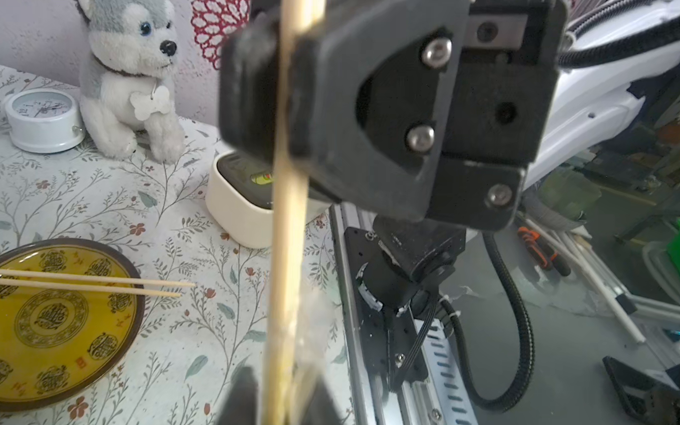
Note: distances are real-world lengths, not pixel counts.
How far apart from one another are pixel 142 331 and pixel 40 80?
465 mm

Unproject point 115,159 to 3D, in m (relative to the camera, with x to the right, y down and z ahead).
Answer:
(-0.316, -0.069, 0.428)

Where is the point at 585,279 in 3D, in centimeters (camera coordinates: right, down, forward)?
(43.4, 10.9, 69.8)

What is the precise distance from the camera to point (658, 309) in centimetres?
69.6

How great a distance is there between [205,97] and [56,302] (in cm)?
40.8

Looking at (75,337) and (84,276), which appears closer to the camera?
(75,337)

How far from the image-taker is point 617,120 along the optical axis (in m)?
0.313

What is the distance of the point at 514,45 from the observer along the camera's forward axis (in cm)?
10.4

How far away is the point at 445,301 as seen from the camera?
19.49 inches

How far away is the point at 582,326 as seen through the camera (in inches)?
23.42

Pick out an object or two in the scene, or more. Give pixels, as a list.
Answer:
- disposable chopsticks (291, 206)

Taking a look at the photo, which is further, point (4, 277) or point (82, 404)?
point (4, 277)

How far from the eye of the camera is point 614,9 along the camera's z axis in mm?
258

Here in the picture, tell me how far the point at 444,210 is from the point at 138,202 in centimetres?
40.3

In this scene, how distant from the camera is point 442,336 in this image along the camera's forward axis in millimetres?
463

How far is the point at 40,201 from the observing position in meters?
0.337

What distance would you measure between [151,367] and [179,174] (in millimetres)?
260

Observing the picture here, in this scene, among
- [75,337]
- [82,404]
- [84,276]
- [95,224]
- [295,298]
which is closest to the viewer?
[295,298]
